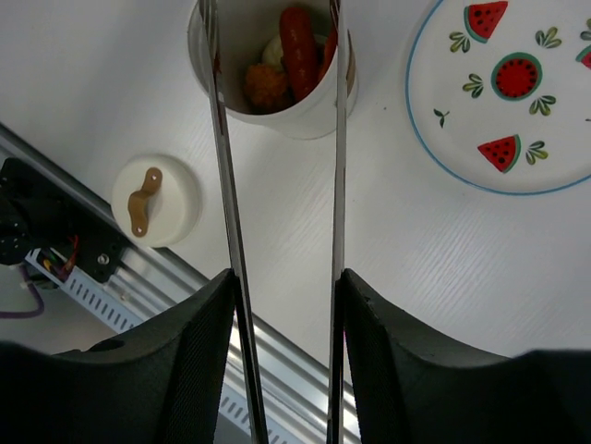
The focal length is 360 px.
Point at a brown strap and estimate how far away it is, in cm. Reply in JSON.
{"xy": [138, 199], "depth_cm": 38.7}
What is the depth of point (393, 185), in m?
0.37
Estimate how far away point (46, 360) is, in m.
0.04
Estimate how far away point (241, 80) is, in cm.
31.9
